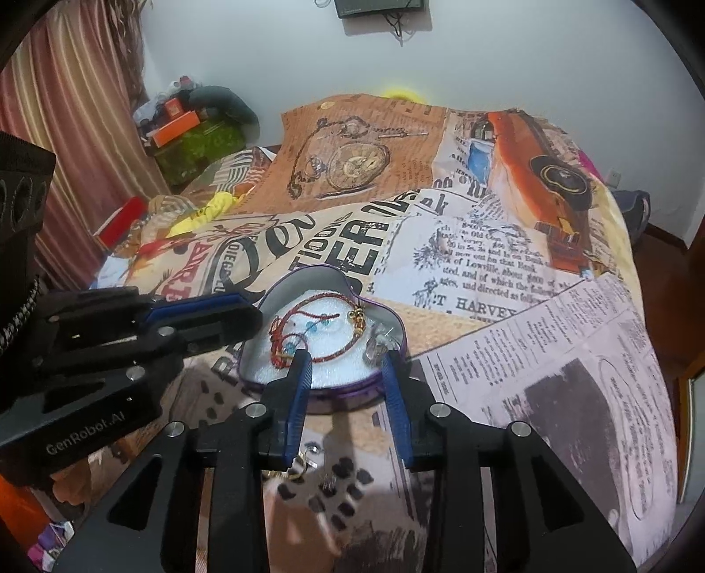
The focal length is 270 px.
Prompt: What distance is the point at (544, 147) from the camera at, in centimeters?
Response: about 43.5 centimeters

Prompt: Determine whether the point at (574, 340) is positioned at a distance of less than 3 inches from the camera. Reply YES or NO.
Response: NO

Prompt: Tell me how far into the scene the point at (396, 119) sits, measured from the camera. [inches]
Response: about 20.8 inches

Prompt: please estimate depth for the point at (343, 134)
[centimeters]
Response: about 51.6 centimeters

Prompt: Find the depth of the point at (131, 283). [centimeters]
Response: about 29.5 centimeters

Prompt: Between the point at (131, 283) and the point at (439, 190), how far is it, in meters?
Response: about 0.453 meters

